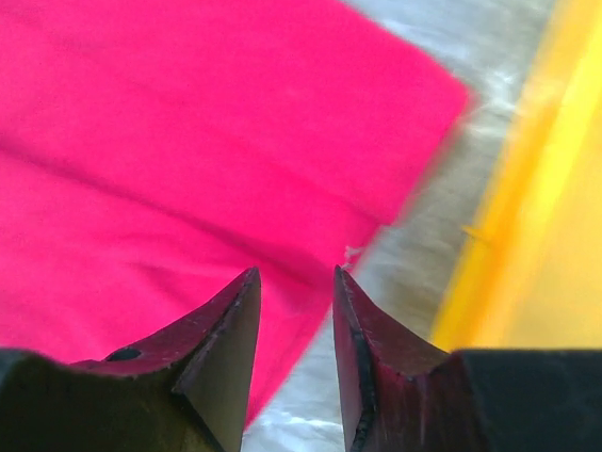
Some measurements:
Q1. What's the distance from my viewpoint to the spot at x=274, y=442? Report lengths in cm. Just the number.
A1. 24.0

Q2. How far is the spot at x=337, y=229 from me, looking through this camera? Report lengths in cm. Just the number.
A2. 20.4

Q3. From where this photo was taken, how far away is the spot at x=159, y=17? Report lengths in cm. Just the number.
A3. 17.7

Q4. The spot at x=488, y=165 is how far from the camera? Report lengths in cm. Just the number.
A4. 19.8

